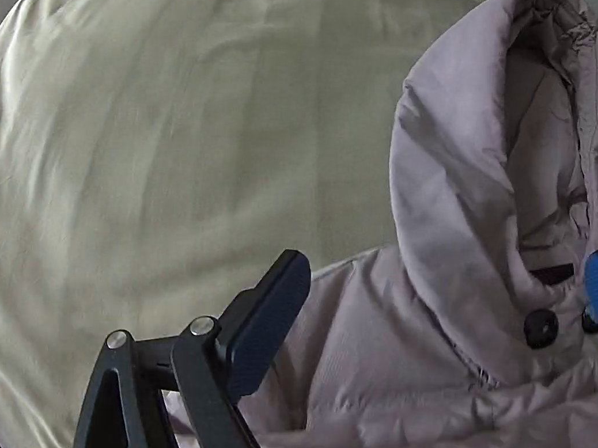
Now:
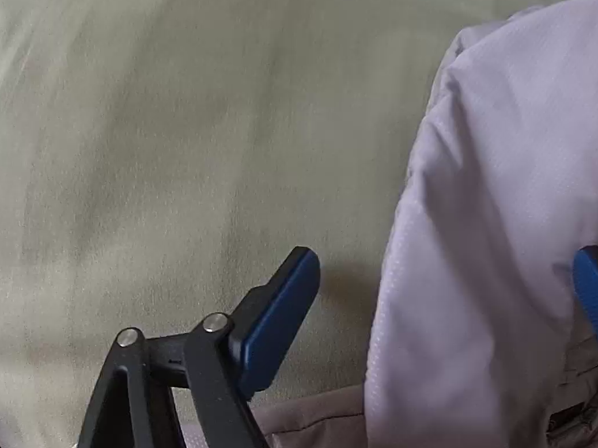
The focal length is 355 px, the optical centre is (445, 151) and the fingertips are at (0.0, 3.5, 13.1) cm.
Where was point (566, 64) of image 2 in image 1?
[458, 53]
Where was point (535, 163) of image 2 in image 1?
[457, 104]
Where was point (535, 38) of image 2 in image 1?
[441, 48]
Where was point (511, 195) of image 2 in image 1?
[450, 124]
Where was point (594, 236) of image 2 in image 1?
[498, 128]
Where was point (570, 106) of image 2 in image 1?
[465, 73]
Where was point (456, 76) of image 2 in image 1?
[409, 82]
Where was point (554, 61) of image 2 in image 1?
[452, 54]
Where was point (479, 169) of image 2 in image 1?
[431, 117]
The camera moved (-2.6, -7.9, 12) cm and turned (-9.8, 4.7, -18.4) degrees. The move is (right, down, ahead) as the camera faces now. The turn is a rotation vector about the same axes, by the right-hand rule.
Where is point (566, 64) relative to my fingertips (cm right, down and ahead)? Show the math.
Match in image 1: (458, 53)
Lens distortion: small
With the camera's turn undone = (458, 53) rotated by (9.8, -4.7, 18.4) degrees = (471, -10)
Shift in x = 471 - 566 = -95 px
Pixels from centre = 471 - 445 = 26 px
Depth = (focal length · move right - pixels from centre · move ahead) / shift = (355 · (-2.6) - 26 · 12) / (-95) = (-923 - 312) / (-95) = -1235 / (-95) = 13.0 cm
Right of the camera ≈ 4.8 cm
Down from the camera ≈ -3.4 cm
Offset = (right, down, depth) - fingertips = (4.8, -3.4, 13.0) - (0.0, 3.5, 13.1) = (4.8, -6.9, -0.1) cm
Between the fingers? no
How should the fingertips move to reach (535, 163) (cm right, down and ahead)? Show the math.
Match in image 1: (457, 104)
Lens distortion: small
With the camera's turn undone = (457, 104) rotated by (9.8, -4.7, 18.4) degrees = (453, 43)
Shift in y = 43 - 163 = -120 px
Pixels from centre = 43 - 151 = -108 px
Depth = (focal length · move down - pixels from centre · move ahead) / shift = (355 · (-7.9) - (-108) · 12) / (-120) = (-2804.5 - (-1296)) / (-120) = -1508.5 / (-120) = 12.6 cm
Right of the camera = (x - centre x) · depth / focal length = (535 - 445) · 12.6 / 355 = 3.2 cm
Down from the camera = (y - centre y) · depth / focal length = (163 - 151) · 12.6 / 355 = 0.4 cm
Offset = (right, down, depth) - fingertips = (3.2, 0.4, 12.6) - (0.0, 3.5, 13.1) = (3.2, -3.1, -0.5) cm
Between the fingers? no
